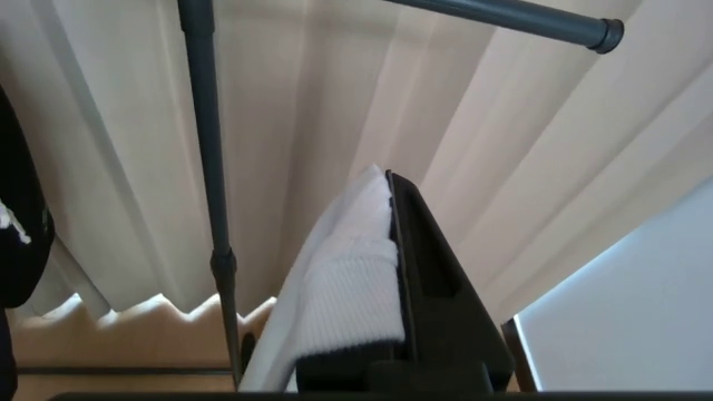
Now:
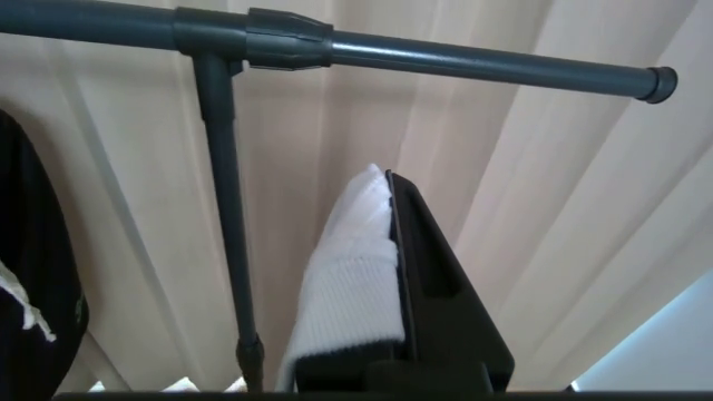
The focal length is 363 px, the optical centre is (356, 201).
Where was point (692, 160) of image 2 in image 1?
[646, 119]
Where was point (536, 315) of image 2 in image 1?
[490, 254]
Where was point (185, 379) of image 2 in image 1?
[159, 295]
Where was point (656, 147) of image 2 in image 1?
[617, 103]
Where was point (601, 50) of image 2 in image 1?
[580, 0]
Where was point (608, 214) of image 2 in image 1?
[565, 164]
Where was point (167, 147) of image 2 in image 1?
[141, 61]
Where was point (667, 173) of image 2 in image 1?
[623, 129]
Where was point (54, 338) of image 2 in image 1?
[28, 240]
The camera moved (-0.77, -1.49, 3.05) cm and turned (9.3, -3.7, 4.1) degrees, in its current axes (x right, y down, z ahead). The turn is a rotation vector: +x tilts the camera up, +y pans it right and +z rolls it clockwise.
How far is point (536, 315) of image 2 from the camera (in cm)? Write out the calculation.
Same point in image 1: (490, 254)
Lens distortion: small
Without the rotation = (490, 254) rotated by (-9.3, 3.7, -4.1) degrees = (529, 307)
Parallax in y = 307 - 315 = -8 px, too small to triangulate
Estimated depth: about 92.5 cm
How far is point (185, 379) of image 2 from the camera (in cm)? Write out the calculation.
Same point in image 1: (159, 295)
Lens distortion: small
Without the rotation = (159, 295) rotated by (-9.3, 3.7, -4.1) degrees = (187, 371)
Parallax in y = 371 - 379 = -8 px, too small to triangulate
Estimated depth: about 115.0 cm
